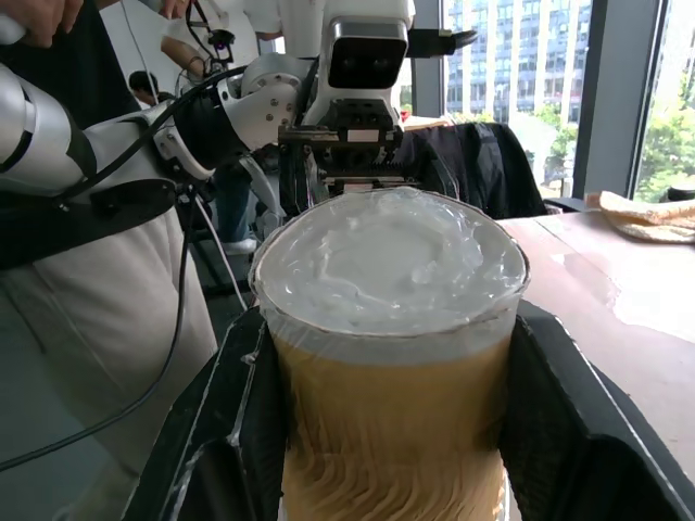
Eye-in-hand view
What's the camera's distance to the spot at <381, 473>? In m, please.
That's 0.071 m.
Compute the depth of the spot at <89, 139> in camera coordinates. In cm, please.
About 32.4 cm.
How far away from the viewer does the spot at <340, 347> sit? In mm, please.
The camera is 63 mm from the spot at <340, 347>.
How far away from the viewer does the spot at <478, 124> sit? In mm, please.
Maybe 948 mm.
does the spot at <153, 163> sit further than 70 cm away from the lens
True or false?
False.
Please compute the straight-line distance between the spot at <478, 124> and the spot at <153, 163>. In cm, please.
Roughly 78.9 cm.
